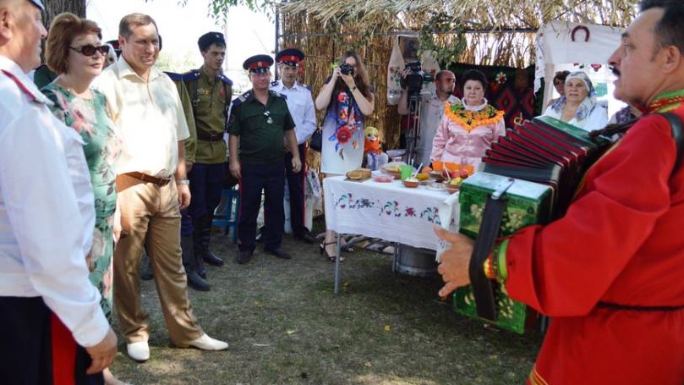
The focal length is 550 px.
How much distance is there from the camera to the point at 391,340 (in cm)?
386

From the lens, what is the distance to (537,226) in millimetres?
1331

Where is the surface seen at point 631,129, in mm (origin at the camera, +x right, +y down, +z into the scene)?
(696, -153, 1352)

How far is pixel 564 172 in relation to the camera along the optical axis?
1.51 metres

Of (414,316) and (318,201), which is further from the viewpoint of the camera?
(318,201)

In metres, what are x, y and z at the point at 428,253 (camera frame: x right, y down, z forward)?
(0.75, 0.53, 4.84)

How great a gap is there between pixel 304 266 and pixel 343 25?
3.49 meters

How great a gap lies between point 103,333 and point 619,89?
1.57 m

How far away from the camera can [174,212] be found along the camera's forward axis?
331cm

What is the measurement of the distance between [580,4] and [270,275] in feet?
13.9

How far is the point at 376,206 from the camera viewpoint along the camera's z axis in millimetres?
4281

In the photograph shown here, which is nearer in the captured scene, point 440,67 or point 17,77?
point 17,77

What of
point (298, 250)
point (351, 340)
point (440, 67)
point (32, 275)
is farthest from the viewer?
point (440, 67)

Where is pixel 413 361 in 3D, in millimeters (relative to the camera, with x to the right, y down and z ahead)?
(461, 1089, 3580)

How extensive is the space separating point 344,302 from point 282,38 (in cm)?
436

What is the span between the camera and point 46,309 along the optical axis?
1.56 metres

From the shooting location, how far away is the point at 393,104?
7.93 meters

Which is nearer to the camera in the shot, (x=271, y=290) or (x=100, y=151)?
(x=100, y=151)

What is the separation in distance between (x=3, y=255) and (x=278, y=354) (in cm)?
233

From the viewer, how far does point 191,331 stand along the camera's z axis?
3506 millimetres

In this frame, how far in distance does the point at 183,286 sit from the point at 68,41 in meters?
1.60

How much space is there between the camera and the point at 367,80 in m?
5.61

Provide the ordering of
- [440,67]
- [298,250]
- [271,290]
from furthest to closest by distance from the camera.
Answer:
[440,67] > [298,250] > [271,290]
